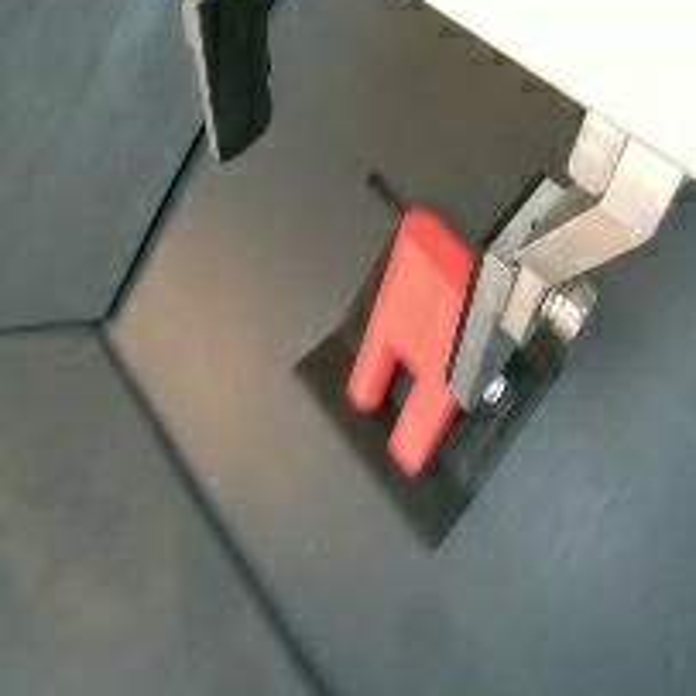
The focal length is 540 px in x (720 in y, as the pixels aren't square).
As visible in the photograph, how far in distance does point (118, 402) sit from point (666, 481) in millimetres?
383

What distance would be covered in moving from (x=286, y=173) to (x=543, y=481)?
0.767ft

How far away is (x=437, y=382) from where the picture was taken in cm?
28.2

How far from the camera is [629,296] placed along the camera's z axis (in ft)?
1.00

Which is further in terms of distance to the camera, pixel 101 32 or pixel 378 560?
pixel 101 32

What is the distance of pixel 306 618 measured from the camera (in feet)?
1.22

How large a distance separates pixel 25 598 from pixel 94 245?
8.11 inches

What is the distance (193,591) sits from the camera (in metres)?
0.37

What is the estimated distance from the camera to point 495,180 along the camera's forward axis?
33.4 cm

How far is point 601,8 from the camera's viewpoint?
0.07 meters

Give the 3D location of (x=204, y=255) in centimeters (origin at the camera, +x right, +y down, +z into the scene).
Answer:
(-11.4, -5.5, 41.7)

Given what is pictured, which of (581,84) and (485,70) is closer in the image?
(581,84)

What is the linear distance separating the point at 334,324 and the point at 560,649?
0.663 ft

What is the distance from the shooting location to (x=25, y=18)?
36.7 cm

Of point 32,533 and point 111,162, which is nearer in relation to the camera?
point 32,533

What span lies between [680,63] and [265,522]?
1.168ft

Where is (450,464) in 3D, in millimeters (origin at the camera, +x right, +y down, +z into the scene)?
(63, 53, 331)

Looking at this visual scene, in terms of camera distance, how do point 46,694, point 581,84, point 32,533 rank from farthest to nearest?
point 32,533 > point 46,694 > point 581,84

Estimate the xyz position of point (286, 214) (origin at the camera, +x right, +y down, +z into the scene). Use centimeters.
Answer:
(-4.5, -7.4, 38.9)

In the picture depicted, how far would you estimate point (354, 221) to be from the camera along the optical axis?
0.37 meters

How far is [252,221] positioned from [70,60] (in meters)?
0.16

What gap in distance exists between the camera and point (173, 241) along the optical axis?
16.89 inches

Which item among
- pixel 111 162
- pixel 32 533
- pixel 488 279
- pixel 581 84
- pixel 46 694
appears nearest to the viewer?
pixel 581 84
